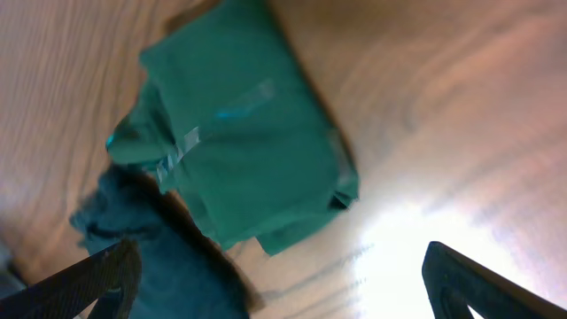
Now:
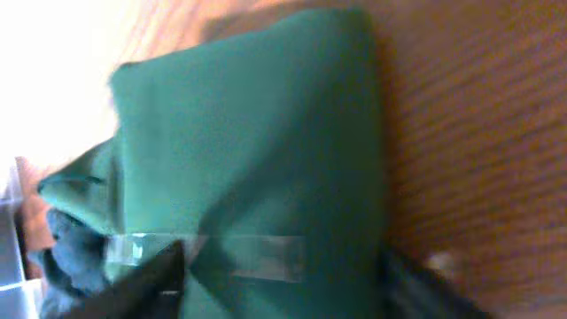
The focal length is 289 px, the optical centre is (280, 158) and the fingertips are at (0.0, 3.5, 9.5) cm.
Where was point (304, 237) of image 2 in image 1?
[271, 78]
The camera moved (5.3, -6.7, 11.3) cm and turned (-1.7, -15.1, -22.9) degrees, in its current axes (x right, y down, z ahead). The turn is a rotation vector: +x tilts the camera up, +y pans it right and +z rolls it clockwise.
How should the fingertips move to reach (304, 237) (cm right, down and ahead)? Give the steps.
Same point in image 1: (271, 78)
Lens distortion: small
With the camera's turn undone = (271, 78) rotated by (1.7, 15.1, 22.9) degrees = (382, 84)
Disparity in y = 84 - 237 = -153 px
Pixels from centre = 84 - 158 = -74 px
Depth = (focal length · move down - pixels from centre · move ahead) / disparity = (289 · (-6.7) - (-74) · 11.3) / (-153) = (-1936.3 - (-836.2)) / (-153) = -1100.1 / (-153) = 7.2 cm
Right of the camera = (x - centre x) · depth / focal length = (304 - 280) · 7.2 / 289 = 0.6 cm
Down from the camera = (y - centre y) · depth / focal length = (237 - 158) · 7.2 / 289 = 2.0 cm
Offset = (right, down, depth) - fingertips = (0.6, 2.0, 7.2) - (0.0, 3.5, 9.5) = (0.6, -1.5, -2.3) cm
If I closed now, would that point be between the fingertips? no
